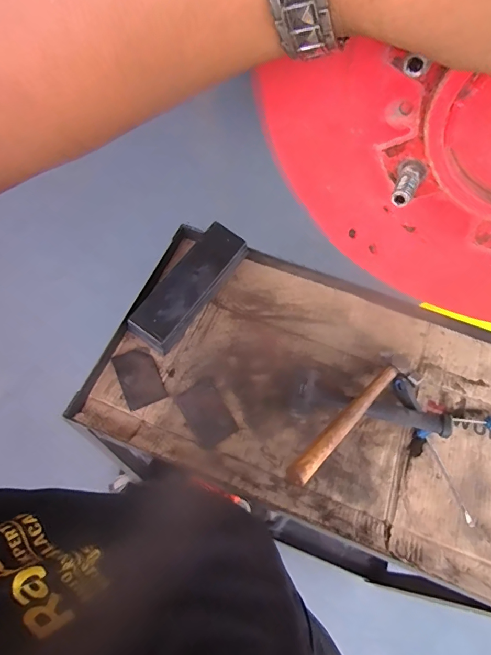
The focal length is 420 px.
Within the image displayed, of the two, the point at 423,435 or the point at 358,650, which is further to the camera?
the point at 358,650

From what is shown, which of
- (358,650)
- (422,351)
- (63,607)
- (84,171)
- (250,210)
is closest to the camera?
(63,607)

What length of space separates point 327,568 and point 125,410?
36.07 inches

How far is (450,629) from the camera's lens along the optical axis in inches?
49.30

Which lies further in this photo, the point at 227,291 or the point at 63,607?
the point at 227,291

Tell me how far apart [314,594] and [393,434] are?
0.784m

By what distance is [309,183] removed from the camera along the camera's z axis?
29.2 centimetres

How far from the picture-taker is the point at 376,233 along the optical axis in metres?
0.299

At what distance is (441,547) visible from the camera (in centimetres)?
65.5

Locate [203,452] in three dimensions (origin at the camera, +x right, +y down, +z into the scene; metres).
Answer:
(-0.070, 0.211, 0.703)

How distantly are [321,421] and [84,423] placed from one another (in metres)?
0.414

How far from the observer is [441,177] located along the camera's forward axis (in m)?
0.228

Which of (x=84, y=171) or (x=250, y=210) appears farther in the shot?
(x=250, y=210)

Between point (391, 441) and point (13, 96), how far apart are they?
0.734 metres

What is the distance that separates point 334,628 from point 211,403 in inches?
36.78

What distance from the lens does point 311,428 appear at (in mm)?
747

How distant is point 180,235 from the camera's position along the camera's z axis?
894mm

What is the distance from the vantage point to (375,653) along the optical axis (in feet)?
3.971

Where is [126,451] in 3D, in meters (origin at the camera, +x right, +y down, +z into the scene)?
(-0.194, 0.204, 0.685)

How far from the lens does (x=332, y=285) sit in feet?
2.882

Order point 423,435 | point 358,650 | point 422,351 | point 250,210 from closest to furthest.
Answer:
1. point 423,435
2. point 422,351
3. point 250,210
4. point 358,650

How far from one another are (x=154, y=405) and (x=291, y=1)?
68.1 cm

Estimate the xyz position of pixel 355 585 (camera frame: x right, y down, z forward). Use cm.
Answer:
(33.2, 77.8, 126.0)
